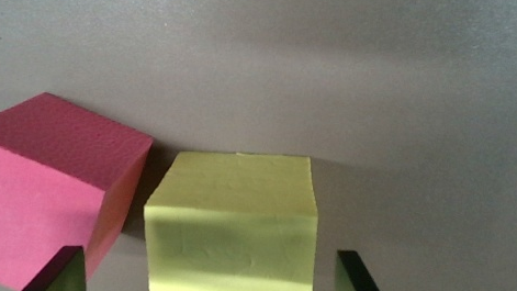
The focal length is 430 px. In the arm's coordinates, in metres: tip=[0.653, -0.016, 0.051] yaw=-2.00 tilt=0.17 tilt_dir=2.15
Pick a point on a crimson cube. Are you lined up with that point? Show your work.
Crimson cube: pixel (36, 185)
Where the gripper would land: (210, 272)
Gap right in the image ≈ -0.064 m
Gap up in the image ≈ 0.037 m
Image right, in the arm's axes = (cos(yaw), sin(yaw)) = (cos(-2.00), sin(-2.00)) = (-0.416, -0.909)
Image up, in the arm's axes = (-sin(yaw), cos(yaw)) = (0.909, -0.416)
Move = gap right × image right + gap up × image up = -0.064 × (-0.416, -0.909) + 0.037 × (0.909, -0.416) = (0.060, 0.043) m
Goal = tip + move = (0.653, -0.016) + (0.060, 0.043) = (0.713, 0.027) m
Distance to move = √(0.060² + 0.043²) = 0.074 m
Lined up (within 0.02 m)? 0.074 ≥ 0.02, so no
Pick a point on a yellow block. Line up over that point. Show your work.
Yellow block: pixel (232, 250)
Where the gripper would land: (210, 272)
Gap right in the image ≈ 0.009 m
Gap up in the image ≈ 0.012 m
Image right, in the arm's axes = (cos(yaw), sin(yaw)) = (cos(-2.00), sin(-2.00)) = (-0.416, -0.909)
Image up, in the arm's axes = (-sin(yaw), cos(yaw)) = (0.909, -0.416)
Move = gap right × image right + gap up × image up = 0.009 × (-0.416, -0.909) + 0.012 × (0.909, -0.416) = (0.007, -0.013) m
Goal = tip + move = (0.653, -0.016) + (0.007, -0.013) = (0.660, -0.029) m
Distance to move = √(0.007² + (-0.013)²) = 0.015 m
Lined up before moving (within 0.02 m)? 0.015 < 0.02, so yes
